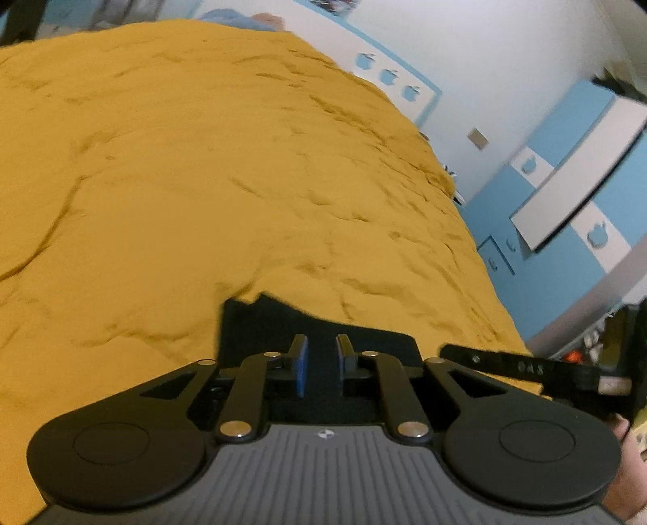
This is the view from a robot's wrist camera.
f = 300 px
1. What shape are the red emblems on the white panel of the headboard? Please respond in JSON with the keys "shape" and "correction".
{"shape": "apple", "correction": "The emblems are blue, not red."}
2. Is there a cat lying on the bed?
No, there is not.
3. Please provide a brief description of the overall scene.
The photo shows a bedroom viewed at a tilt, with a large bed spread with a yellow cover. Blue and white furniture decorated with apple shapes stands along the pale wall. A black and grey gripper is in the foreground, with a piece of dark material by its jaws.
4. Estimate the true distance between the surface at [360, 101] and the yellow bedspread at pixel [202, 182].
111 cm.
